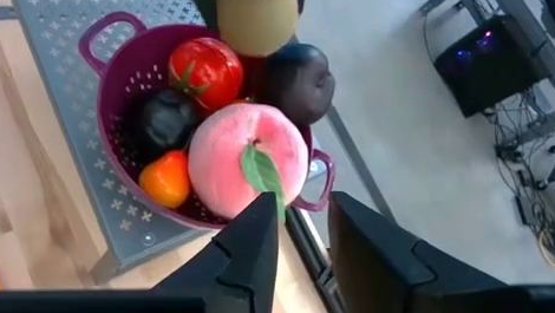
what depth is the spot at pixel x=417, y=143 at 218.7 cm
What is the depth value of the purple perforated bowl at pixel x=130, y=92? 25.7 cm
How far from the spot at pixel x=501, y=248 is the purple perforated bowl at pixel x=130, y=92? 243.5 cm
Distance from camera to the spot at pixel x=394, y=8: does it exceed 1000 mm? yes
